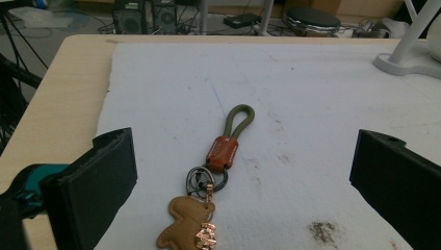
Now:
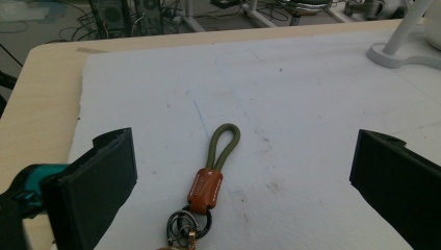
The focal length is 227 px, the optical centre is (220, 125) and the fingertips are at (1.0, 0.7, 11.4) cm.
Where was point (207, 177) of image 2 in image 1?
[224, 143]
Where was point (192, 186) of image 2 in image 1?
[211, 149]
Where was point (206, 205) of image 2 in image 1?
[223, 164]
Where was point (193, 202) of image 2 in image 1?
[212, 161]
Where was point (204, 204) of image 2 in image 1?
[221, 163]
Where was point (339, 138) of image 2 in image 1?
[346, 126]
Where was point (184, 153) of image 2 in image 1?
[203, 125]
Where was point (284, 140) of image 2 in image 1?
[295, 123]
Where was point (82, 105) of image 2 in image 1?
[111, 81]
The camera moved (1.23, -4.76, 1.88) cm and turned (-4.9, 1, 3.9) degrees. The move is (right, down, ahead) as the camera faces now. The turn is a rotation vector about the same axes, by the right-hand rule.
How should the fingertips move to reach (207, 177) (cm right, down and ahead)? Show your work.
Same point in image 1: (224, 143)
Lens distortion: small
With the camera's turn undone = (224, 143) rotated by (4.9, -1, -3.9) degrees = (221, 123)
Shift in y = 123 − 177 = -54 px
Pixels from centre = 123 − 125 = -2 px
Depth = (focal length × move down − pixels from centre × move ahead) ÷ shift = (227 × (-4.76) − (-2) × 1.88) ÷ (-54) = (-1080.52 − (-3.76)) ÷ (-54) = -1076.76 ÷ (-54) = 19.9 cm
Right of the camera = (x − centre x) × depth ÷ focal length = (207 − 220) × 19.9 ÷ 227 = -1.1 cm
Down from the camera = (y − centre y) × depth ÷ focal length = (177 − 125) × 19.9 ÷ 227 = 4.6 cm
From the fingertips = (right, down, depth) − fingertips = (-1.1, 4.6, 19.9) − (1.0, 0.7, 11.4) = (-2.1, 3.9, 8.5) cm
Is that point where the fingertips would close? no
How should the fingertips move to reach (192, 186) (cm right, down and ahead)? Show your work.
Same point in image 1: (211, 149)
Lens distortion: small
With the camera's turn undone = (211, 149) rotated by (4.9, -1, -3.9) degrees = (208, 130)
Shift in y = 130 − 186 = -56 px
Pixels from centre = 130 − 125 = 5 px
Depth = (focal length × move down − pixels from centre × move ahead) ÷ shift = (227 × (-4.76) − 5 × 1.88) ÷ (-56) = (-1080.52 − 9.4) ÷ (-56) = -1089.92 ÷ (-56) = 19.5 cm
Right of the camera = (x − centre x) × depth ÷ focal length = (192 − 220) × 19.5 ÷ 227 = -2.4 cm
Down from the camera = (y − centre y) × depth ÷ focal length = (186 − 125) × 19.5 ÷ 227 = 5.2 cm
From the fingertips = (right, down, depth) − fingertips = (-2.4, 5.2, 19.5) − (1.0, 0.7, 11.4) = (-3.4, 4.5, 8.1) cm
Is that point where the fingertips would close? no
